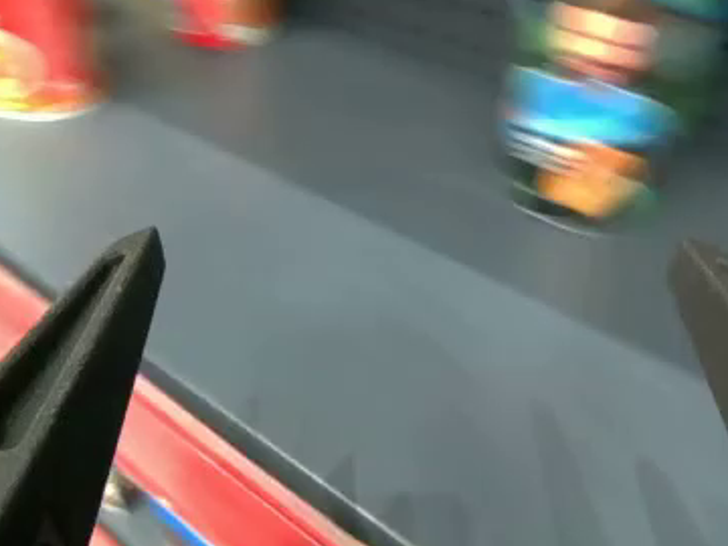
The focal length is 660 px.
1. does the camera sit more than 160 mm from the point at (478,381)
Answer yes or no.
yes
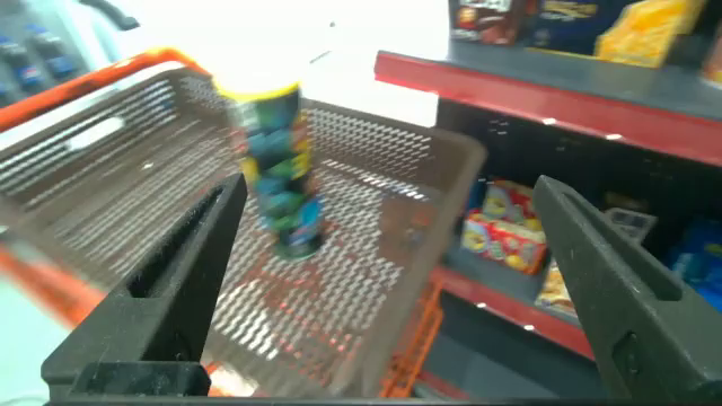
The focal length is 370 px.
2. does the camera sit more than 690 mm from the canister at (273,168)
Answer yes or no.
no
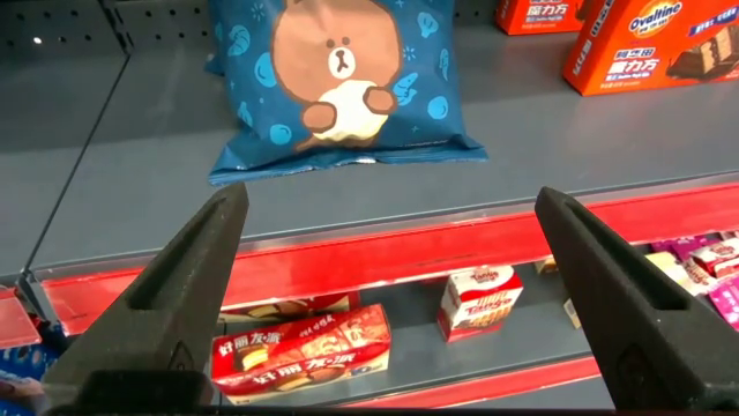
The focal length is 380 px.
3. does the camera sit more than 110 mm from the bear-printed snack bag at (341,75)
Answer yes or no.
yes
